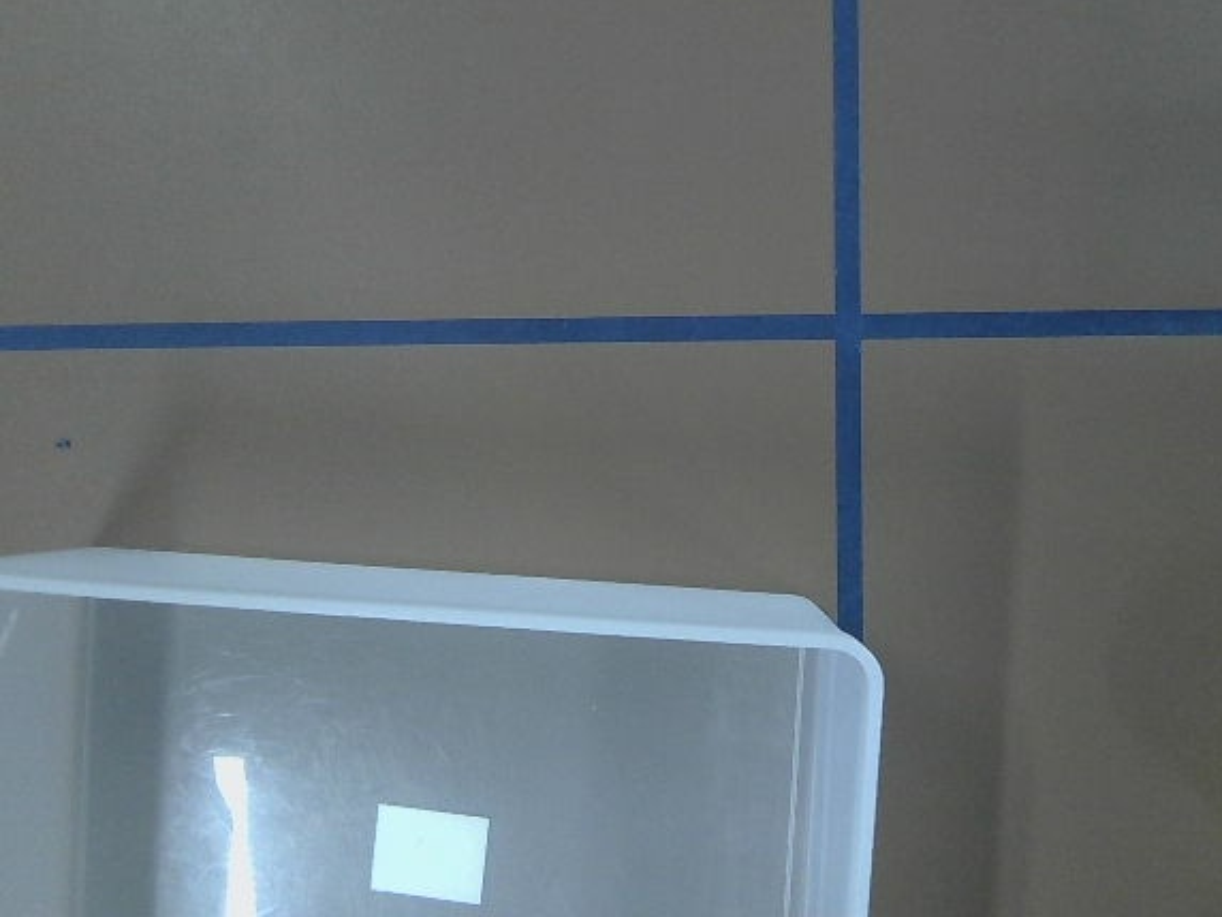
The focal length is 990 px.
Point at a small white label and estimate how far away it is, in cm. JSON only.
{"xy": [428, 849], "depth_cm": 39.8}
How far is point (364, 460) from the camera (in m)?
0.399
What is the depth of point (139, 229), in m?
0.404
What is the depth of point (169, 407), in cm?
40.4
